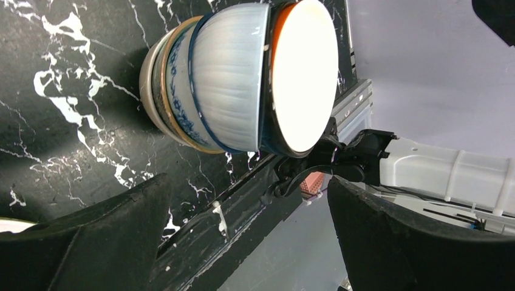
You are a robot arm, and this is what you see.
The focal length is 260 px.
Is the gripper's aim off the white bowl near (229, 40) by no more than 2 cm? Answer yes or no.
no

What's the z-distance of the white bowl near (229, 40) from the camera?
16.6 cm

